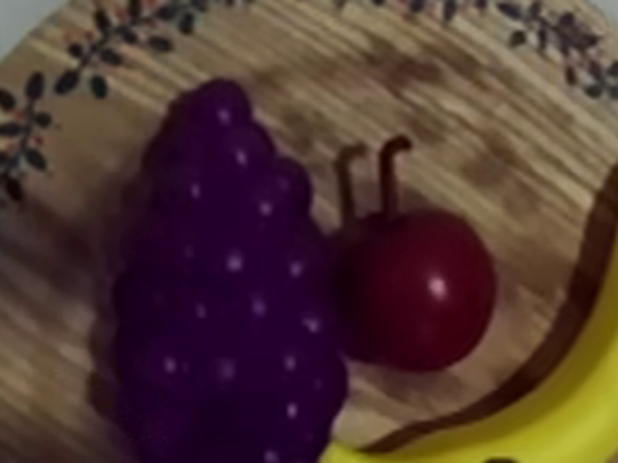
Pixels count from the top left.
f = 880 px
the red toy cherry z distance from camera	24.4 cm
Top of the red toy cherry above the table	4.8 cm
